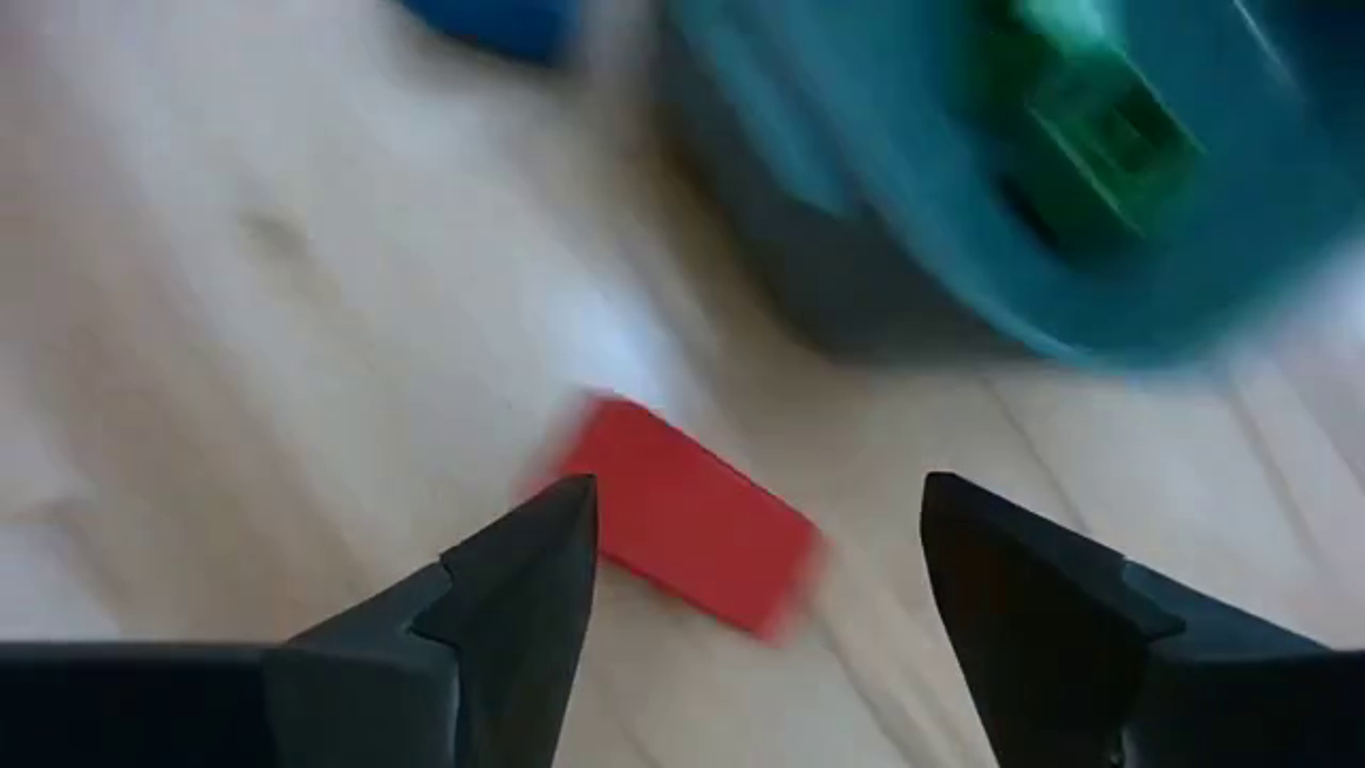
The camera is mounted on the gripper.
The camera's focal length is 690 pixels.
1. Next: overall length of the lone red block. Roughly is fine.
roughly 63 mm
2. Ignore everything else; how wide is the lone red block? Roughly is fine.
roughly 29 mm
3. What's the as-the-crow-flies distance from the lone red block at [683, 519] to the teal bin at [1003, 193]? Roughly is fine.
roughly 116 mm
